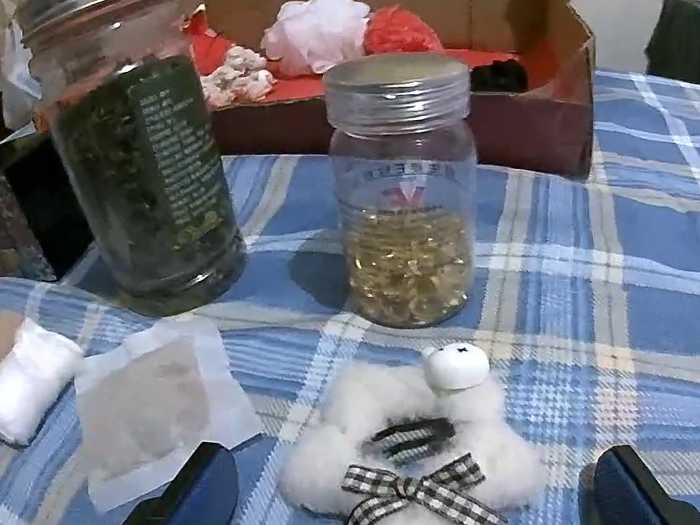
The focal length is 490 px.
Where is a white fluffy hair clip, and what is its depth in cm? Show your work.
Pixel: (401, 441)
Opposite edges: (313, 512), (503, 413)
Apparent size = sqrt((503 - 313)^2 + (512 - 413)^2) = 214 px
True size ≈ 5.2 cm
Depth = focal length * true size / apparent size = 490 * 5.2 / 214 = 11.9 cm
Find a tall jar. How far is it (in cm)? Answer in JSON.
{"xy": [401, 149], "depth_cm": 11.9}
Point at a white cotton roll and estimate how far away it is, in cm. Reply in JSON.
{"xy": [15, 399], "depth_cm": 12.0}
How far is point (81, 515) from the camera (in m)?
0.107
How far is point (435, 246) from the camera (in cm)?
14.2
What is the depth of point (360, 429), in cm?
11.6
